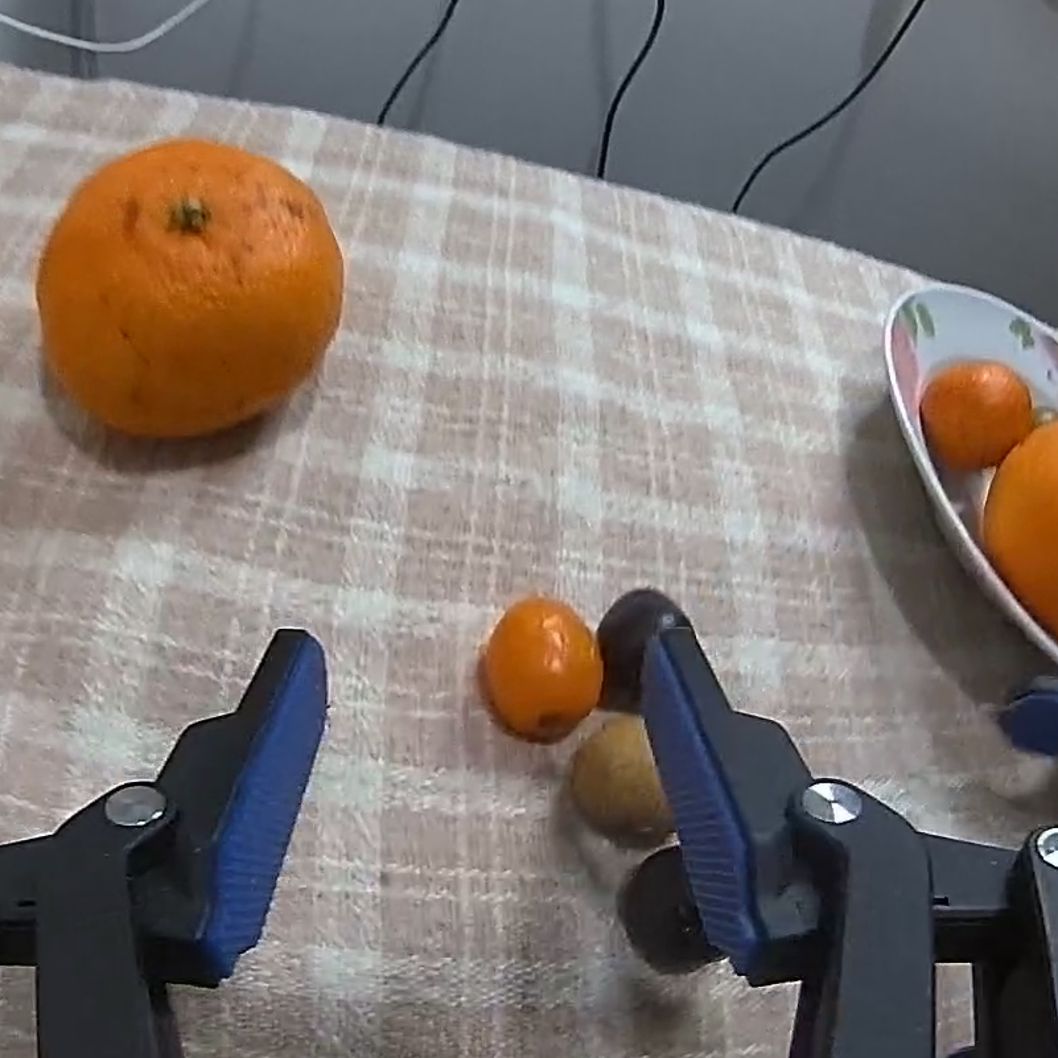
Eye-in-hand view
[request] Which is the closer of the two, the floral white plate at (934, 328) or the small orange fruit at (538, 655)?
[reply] The small orange fruit is closest.
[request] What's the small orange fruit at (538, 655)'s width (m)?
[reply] It's about 0.026 meters across.
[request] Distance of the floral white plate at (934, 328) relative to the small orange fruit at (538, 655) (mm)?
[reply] Close to 209 millimeters.
